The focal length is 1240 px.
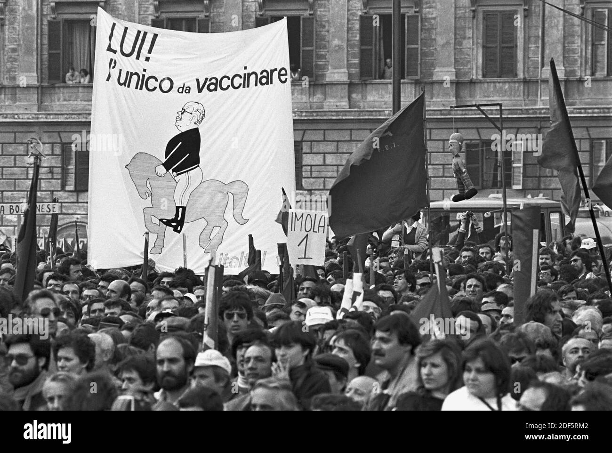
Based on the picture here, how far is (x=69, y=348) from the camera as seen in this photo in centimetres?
686

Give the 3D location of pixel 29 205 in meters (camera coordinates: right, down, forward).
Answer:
(-2.34, -0.18, 10.50)

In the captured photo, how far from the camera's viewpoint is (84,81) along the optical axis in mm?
32281

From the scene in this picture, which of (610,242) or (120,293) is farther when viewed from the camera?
(610,242)

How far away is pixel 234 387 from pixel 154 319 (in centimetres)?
272

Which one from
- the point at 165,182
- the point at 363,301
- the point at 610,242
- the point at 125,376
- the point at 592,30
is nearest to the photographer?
the point at 125,376

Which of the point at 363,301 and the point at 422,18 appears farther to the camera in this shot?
the point at 422,18

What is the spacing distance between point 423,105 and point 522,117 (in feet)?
63.8

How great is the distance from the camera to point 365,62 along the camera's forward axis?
1251 inches

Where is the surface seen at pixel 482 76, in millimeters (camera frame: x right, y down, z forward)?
(4461, -3806, 31391)

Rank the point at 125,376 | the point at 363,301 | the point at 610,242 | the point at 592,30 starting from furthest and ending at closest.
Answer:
1. the point at 592,30
2. the point at 610,242
3. the point at 363,301
4. the point at 125,376

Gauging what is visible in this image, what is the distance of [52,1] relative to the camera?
32.3 meters

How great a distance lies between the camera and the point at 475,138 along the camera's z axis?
102 feet

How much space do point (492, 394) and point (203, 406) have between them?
131cm

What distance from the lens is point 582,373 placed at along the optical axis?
6625 millimetres

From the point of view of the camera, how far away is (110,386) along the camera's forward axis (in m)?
5.82

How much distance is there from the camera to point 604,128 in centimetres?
3084

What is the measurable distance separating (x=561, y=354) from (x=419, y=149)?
13.8 feet

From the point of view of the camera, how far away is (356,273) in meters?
9.34

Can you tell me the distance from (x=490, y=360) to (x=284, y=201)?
352 inches

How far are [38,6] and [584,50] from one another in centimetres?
1409

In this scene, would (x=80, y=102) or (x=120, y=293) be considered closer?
(x=120, y=293)

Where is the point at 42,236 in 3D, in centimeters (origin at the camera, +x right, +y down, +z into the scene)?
(-658, 25, 3094)
